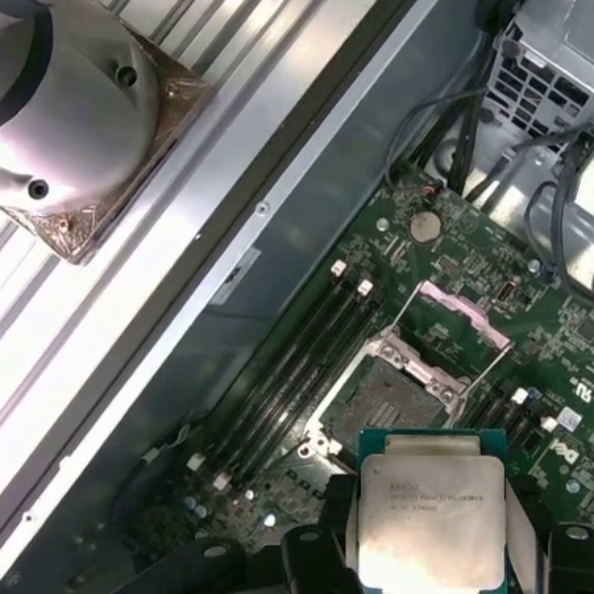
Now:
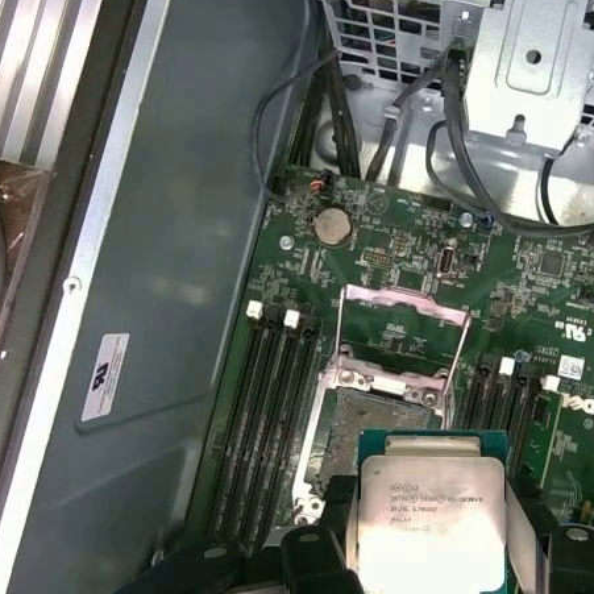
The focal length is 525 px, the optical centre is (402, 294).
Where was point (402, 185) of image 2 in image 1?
[492, 215]
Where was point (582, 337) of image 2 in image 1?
[588, 399]
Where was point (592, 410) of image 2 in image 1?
[571, 460]
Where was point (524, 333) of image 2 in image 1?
[543, 376]
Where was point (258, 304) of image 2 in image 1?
[343, 265]
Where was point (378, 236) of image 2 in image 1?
[458, 250]
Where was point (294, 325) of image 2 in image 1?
[364, 293]
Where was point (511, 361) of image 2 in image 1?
[525, 393]
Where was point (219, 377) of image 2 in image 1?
[285, 309]
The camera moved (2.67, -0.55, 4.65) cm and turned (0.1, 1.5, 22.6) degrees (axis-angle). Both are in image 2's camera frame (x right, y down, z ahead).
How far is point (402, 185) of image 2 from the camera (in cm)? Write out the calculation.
In image 1: (492, 215)
Lens distortion: small
With the camera's turn undone = (492, 215) rotated by (-0.1, -1.5, -22.6) degrees = (441, 190)
Parallax in x = 441 - 402 = 39 px
Pixels from centre = 441 - 402 = 39 px
Depth = (focal length * move right - pixels from centre * move ahead) / parallax = (525 * 2.67 - 39 * 4.65) / 39 = (1401.75 - 181.35) / 39 = 1220.4 / 39 = 31.3 cm
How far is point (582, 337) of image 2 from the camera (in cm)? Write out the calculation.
In image 1: (588, 399)
Lens distortion: small
With the camera's turn undone = (588, 399) rotated by (-0.1, -1.5, -22.6) degrees = (599, 323)
Parallax in x = 599 - 582 = 17 px
Pixels from centre = 599 - 402 = 197 px
Depth = (focal length * move right - pixels from centre * move ahead) / parallax = (525 * 2.67 - 197 * 4.65) / 17 = (1401.75 - 916.05) / 17 = 485.7 / 17 = 28.6 cm
